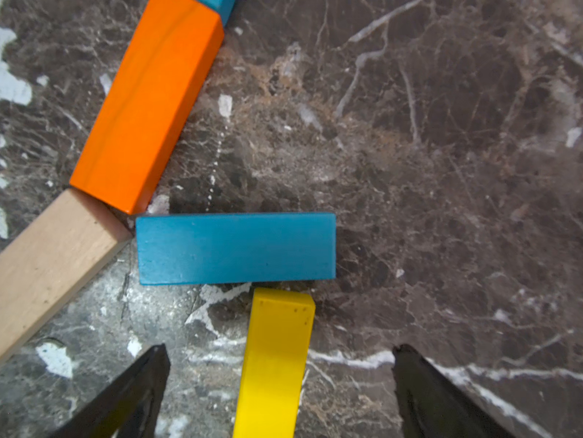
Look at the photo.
- Who is nearer to the camera, point 423,408 or the yellow bar located at 274,361?
- point 423,408
- distance camera point 448,418
Use metres.
- 0.068 m
- If I'm looking through this camera, how far away is point 56,129, in metres?
- 0.110 m
- depth from camera for point 560,399
Use metres.
- 0.157 m
- please estimate depth for point 218,33
Use metres.
- 0.107 m
